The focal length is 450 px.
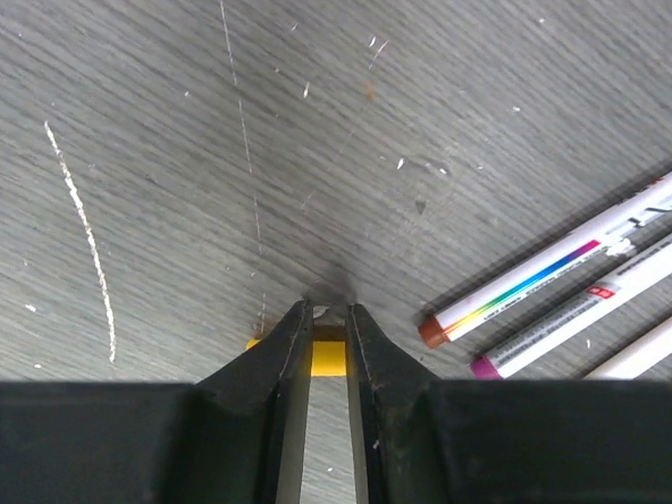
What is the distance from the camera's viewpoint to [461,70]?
0.413 feet

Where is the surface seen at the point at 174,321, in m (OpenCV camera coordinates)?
(-0.055, 0.024, 0.150)

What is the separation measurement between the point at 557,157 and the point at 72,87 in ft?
0.466

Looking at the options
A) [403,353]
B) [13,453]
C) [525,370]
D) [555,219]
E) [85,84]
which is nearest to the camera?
[13,453]

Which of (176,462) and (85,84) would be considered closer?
(176,462)

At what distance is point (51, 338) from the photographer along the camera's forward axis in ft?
0.490

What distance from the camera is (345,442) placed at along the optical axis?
174mm

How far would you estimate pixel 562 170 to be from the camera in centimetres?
13.8

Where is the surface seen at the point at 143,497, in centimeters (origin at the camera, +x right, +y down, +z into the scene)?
(-1.3, 1.7, 3.0)

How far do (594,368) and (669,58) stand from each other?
0.353 ft

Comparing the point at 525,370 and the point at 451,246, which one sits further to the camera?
the point at 525,370

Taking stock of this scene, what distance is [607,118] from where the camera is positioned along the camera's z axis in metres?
0.133

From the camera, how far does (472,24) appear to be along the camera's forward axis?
12.2cm

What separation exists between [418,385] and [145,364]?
0.371ft

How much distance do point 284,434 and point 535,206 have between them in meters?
0.108

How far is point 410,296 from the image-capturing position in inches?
5.96

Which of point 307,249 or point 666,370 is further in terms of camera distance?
point 666,370

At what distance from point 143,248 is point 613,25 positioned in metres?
0.152

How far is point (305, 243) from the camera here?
0.142 meters

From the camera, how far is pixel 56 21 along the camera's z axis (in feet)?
0.377

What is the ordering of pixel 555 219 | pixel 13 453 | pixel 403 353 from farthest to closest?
pixel 555 219 > pixel 403 353 > pixel 13 453

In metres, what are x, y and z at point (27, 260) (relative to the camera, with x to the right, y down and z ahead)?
(-0.097, 0.003, 0.138)

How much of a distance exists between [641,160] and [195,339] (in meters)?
0.156
